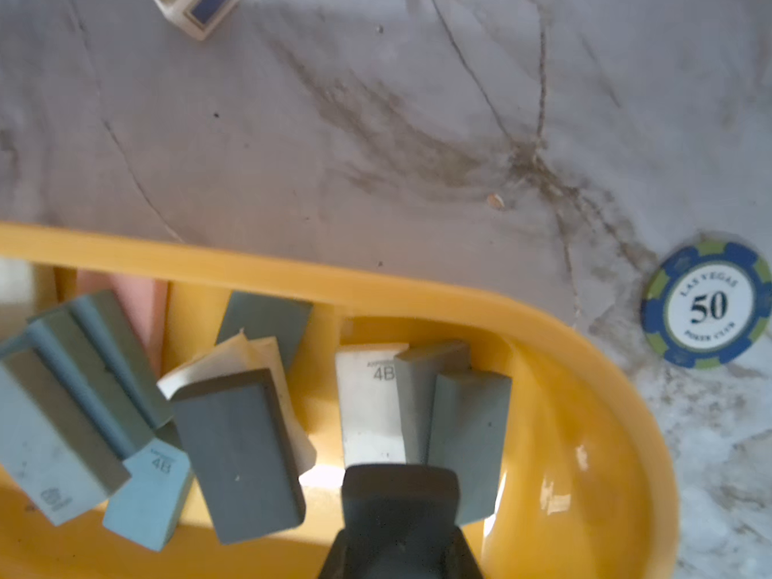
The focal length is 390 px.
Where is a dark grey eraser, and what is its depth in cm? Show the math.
Pixel: (233, 436)
Endpoints: (217, 377), (260, 536)
Span in the image = √((260 − 217)² + (536 − 377)²) = 165 px
Actual span ≈ 4.5 cm
Distance = focal length × actual span / span in the image = 390 × 4.5 / 165 = 10.6 cm
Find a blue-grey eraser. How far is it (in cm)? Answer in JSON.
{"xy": [15, 405], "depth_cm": 10.1}
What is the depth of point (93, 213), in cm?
13.2
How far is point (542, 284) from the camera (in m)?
0.129
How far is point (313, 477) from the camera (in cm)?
14.7
